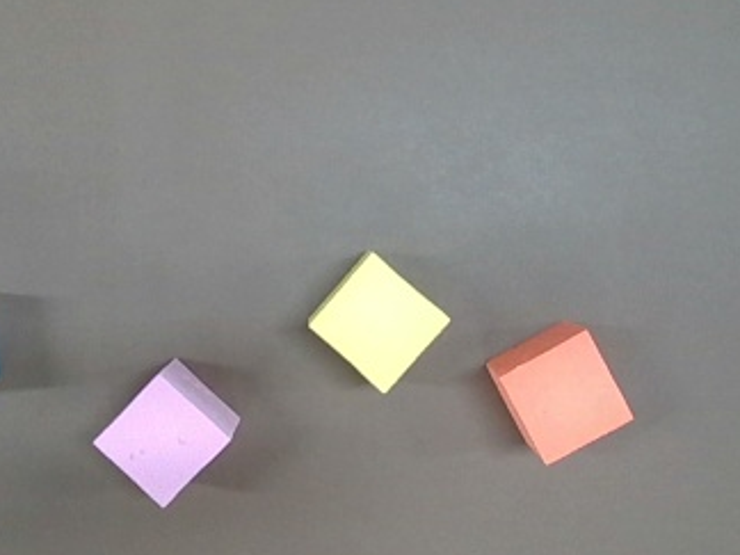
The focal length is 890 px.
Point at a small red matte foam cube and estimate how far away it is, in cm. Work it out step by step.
Position in the image: (558, 387)
Opposite edges: (512, 416), (606, 366)
Size in the image = sqrt((606 - 512)^2 + (416 - 366)^2) = 106 px
Real size: about 6.4 cm
Depth = focal length * real size / size in the image = 890 * 6.4 / 106 = 53.7 cm
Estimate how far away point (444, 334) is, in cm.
58.6
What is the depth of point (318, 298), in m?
0.586
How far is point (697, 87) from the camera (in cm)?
56.8
